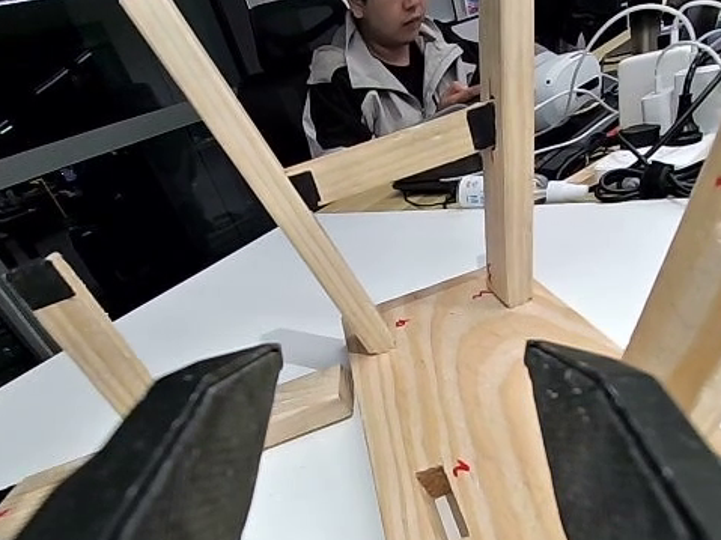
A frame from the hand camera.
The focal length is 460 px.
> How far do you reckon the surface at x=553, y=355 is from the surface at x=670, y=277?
8.3 cm
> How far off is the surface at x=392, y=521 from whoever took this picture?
17.0 cm
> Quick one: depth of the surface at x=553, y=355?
8.3 cm
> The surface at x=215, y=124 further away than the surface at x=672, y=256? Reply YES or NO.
YES
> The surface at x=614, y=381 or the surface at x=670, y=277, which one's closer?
The surface at x=614, y=381
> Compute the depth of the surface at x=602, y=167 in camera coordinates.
47.7 cm
